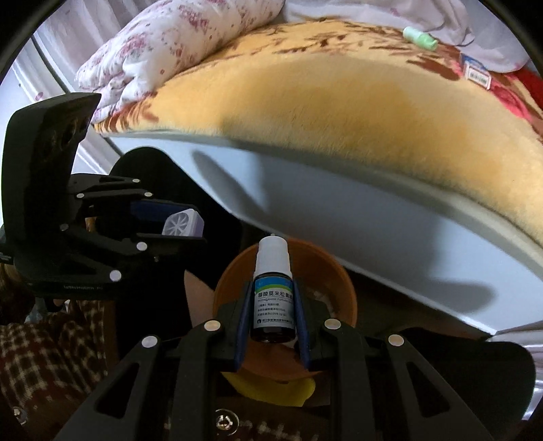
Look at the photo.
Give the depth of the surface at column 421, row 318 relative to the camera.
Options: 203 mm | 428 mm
428 mm
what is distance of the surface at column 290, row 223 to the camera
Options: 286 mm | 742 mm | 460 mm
460 mm
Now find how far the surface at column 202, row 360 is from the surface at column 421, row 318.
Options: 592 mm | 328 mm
592 mm
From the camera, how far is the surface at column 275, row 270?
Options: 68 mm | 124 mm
124 mm
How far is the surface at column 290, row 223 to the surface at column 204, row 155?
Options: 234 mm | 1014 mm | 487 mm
234 mm
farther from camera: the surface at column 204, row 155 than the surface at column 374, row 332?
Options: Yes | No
No
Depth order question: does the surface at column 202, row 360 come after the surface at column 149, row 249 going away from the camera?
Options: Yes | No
No
